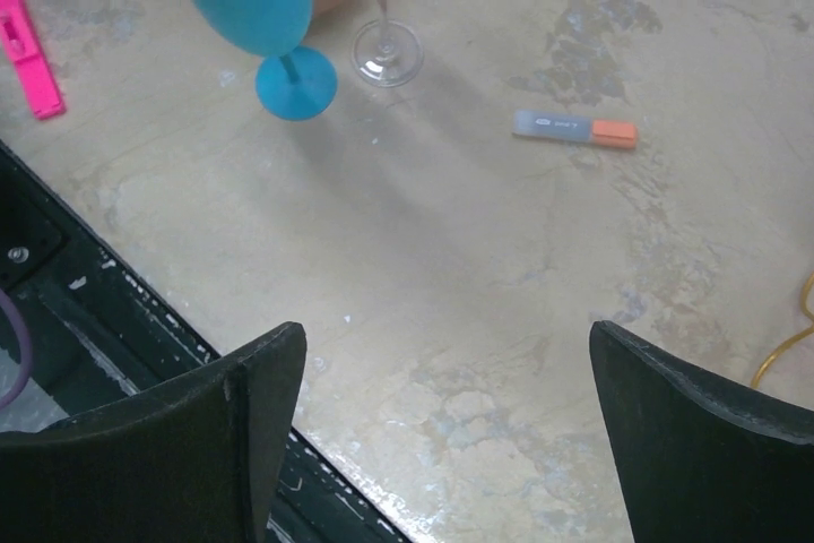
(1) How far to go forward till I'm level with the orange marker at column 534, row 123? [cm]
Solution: 31.7
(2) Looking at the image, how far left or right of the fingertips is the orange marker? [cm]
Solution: 7.8 right
